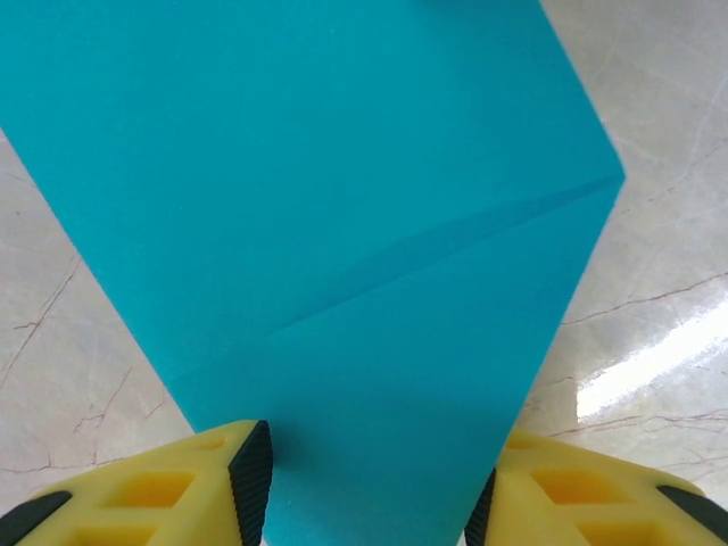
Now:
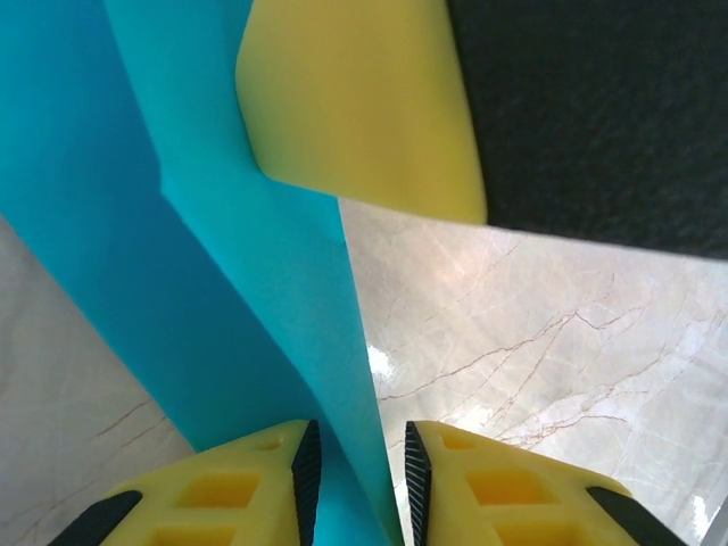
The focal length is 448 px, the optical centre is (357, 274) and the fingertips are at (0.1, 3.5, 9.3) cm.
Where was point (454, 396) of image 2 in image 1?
[658, 329]
